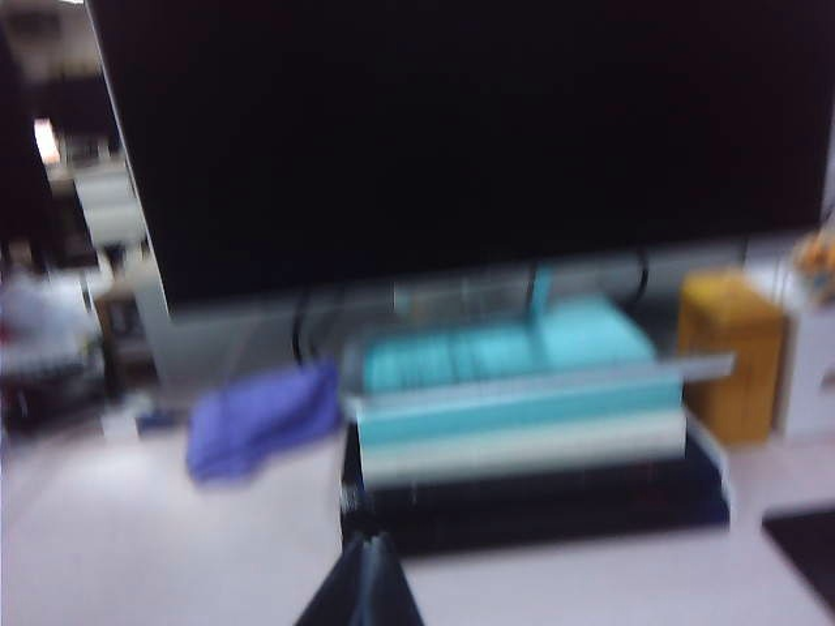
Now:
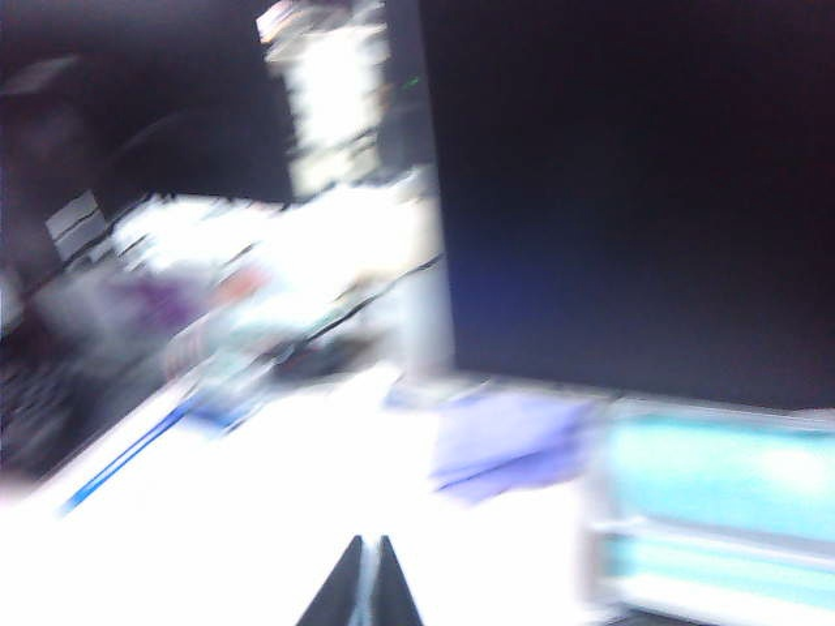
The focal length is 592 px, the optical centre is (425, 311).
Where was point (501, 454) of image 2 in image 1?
[263, 423]
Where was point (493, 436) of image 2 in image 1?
[255, 412]
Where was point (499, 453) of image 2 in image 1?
[261, 422]
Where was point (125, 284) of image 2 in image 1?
out of view
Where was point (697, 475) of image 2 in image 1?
[417, 369]
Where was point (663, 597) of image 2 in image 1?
[399, 464]
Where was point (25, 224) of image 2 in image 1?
out of view
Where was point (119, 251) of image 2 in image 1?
out of view
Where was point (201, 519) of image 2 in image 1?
out of view
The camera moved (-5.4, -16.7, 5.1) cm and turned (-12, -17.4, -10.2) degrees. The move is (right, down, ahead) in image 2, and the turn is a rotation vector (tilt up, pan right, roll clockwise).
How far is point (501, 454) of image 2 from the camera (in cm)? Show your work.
In image 1: (263, 423)
Lens distortion: small
With the camera's turn undone = (263, 423) rotated by (12, 17.4, 10.2) degrees = (442, 282)
Shift in y = 282 - 454 = -172 px
Pixels from centre = 282 - 311 = -29 px
Depth = (focal length × move down - pixels from centre × move ahead) / shift = (592 × (-16.7) - (-29) × 5.1) / (-172) = (-9886.4 - (-147.9)) / (-172) = -9738.5 / (-172) = 56.6 cm
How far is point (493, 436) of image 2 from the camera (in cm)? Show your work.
In image 1: (255, 412)
Lens distortion: small
With the camera's turn undone = (255, 412) rotated by (12, 17.4, 10.2) degrees = (436, 271)
Shift in y = 271 - 436 = -165 px
Pixels from centre = 271 - 311 = -40 px
Depth = (focal length × move down - pixels from centre × move ahead) / shift = (592 × (-16.7) - (-40) × 5.1) / (-165) = (-9886.4 - (-204)) / (-165) = -9682.4 / (-165) = 58.7 cm
